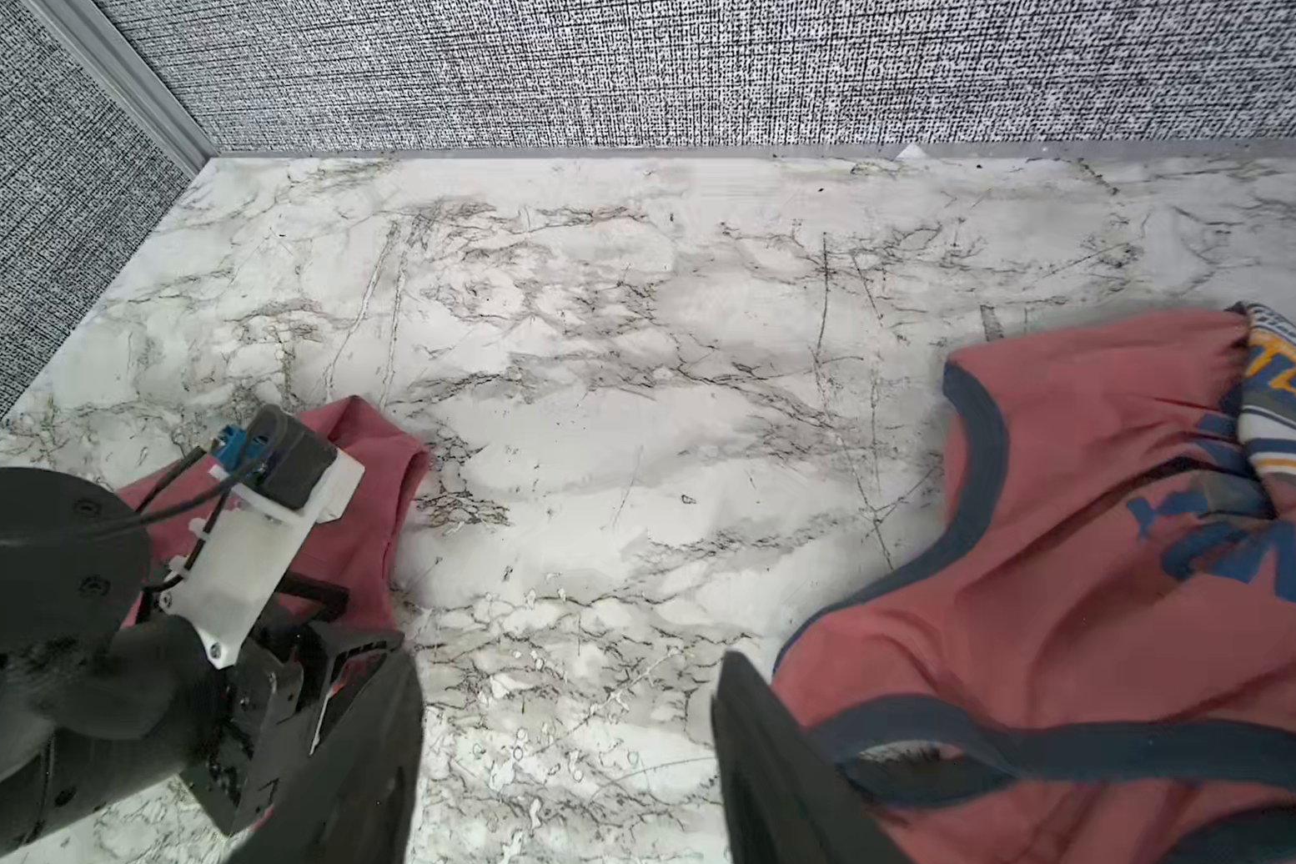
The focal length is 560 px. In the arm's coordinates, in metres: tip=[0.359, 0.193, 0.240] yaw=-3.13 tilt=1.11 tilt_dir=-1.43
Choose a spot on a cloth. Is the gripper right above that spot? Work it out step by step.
Cloth: pixel (346, 554)
Spot straight below the gripper: (684, 757)
Error right in the image: about -0.194 m
Error up in the image: about 0.103 m
Image right, in the arm's axes = (cos(yaw), sin(yaw)) = (cos(-3.13), sin(-3.13)) = (-1.000, -0.012)
Image up, in the arm's axes = (-sin(yaw), cos(yaw)) = (0.012, -1.000)
Move = error right * image right + error up * image up = -0.194 * (-1.000, -0.012) + 0.103 * (0.012, -1.000) = (0.195, -0.101) m
New position = tip + move = (0.359, 0.193) + (0.195, -0.101) = (0.554, 0.092) m
Distance to move = sqrt(0.195^2 + (-0.101)^2) = 0.220 m
Lined up (within 0.02 m)? 0.220 >= 0.02, so no
